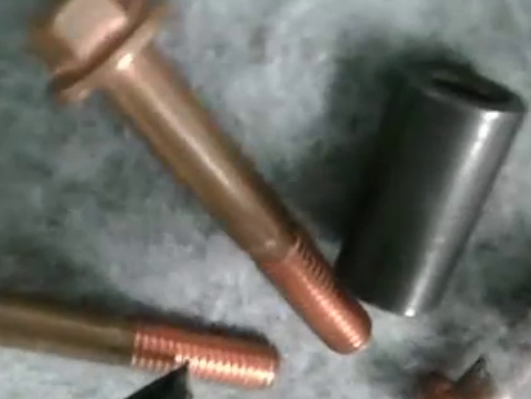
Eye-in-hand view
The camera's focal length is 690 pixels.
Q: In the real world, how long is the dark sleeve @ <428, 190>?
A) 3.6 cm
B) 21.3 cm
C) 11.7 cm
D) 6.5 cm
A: A
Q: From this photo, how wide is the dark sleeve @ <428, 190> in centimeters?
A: 1.6 cm
